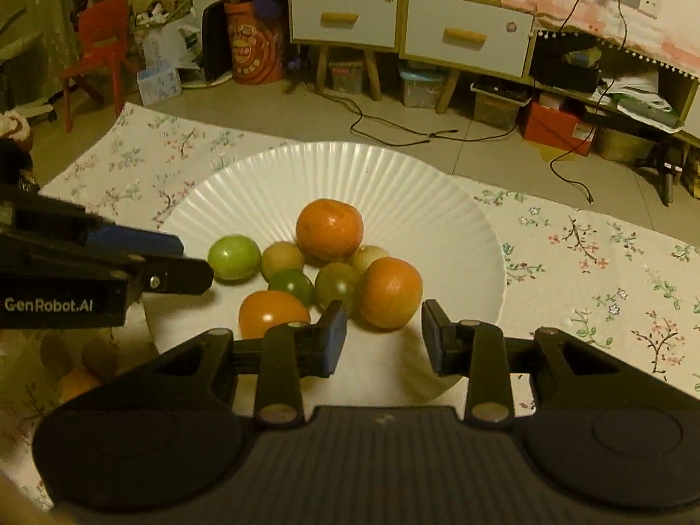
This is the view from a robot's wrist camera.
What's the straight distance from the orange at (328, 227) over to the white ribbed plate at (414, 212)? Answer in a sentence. My estimate is 2.5 inches.
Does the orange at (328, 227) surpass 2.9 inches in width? No.
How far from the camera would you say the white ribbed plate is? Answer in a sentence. That's 9.7 inches.
